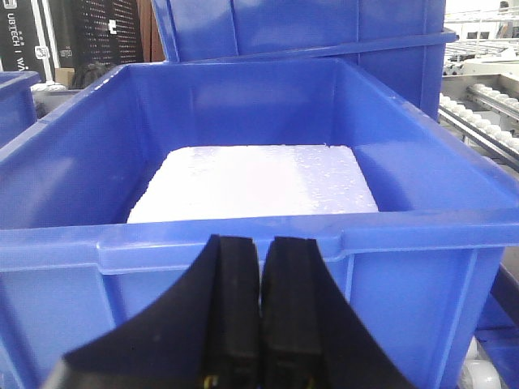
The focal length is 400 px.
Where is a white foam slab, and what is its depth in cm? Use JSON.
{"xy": [255, 182], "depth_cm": 44.5}
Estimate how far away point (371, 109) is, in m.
0.456
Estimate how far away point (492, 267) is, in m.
0.230
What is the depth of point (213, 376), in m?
0.072
